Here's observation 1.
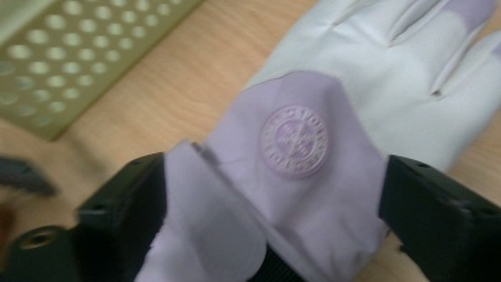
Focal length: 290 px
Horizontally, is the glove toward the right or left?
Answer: Right.
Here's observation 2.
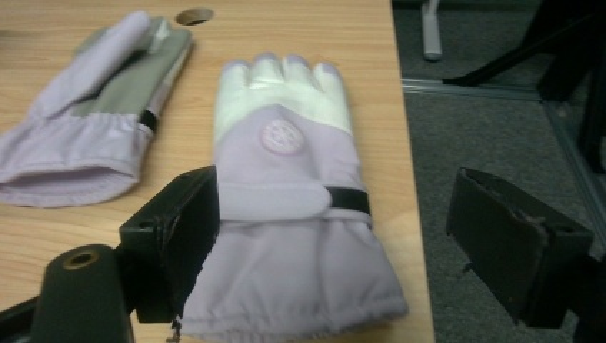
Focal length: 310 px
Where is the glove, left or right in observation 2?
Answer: Left.
